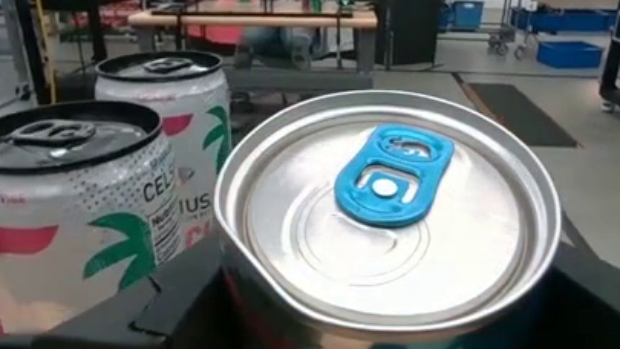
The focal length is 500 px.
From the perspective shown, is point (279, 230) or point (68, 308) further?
point (68, 308)

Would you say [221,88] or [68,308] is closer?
[68,308]

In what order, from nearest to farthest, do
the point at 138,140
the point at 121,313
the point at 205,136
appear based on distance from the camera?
1. the point at 121,313
2. the point at 138,140
3. the point at 205,136

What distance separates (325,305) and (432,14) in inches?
179.91

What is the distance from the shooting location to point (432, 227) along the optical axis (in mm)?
75

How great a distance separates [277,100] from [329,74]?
17.86 inches

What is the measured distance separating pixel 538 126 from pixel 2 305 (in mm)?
3617

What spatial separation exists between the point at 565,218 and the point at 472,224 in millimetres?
2545

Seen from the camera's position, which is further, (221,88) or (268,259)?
(221,88)

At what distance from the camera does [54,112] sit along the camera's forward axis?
161 mm

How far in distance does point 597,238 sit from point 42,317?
2425mm

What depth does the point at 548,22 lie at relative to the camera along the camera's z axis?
15.537 ft

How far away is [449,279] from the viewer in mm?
69

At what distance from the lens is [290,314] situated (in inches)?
2.64

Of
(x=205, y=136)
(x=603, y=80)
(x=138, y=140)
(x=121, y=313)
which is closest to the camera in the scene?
(x=121, y=313)

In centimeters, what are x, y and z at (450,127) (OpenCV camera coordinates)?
(2.6, -0.9, 8.9)

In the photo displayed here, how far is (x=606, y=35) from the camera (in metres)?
4.677

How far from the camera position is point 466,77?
438.2 cm

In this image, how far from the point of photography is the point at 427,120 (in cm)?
9.0

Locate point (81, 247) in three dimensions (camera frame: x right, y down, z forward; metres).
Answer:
(-0.060, 0.019, 0.133)

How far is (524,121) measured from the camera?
11.228ft

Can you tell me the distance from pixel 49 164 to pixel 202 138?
9.4 centimetres

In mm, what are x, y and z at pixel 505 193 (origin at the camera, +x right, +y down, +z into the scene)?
(32, 3, 79)
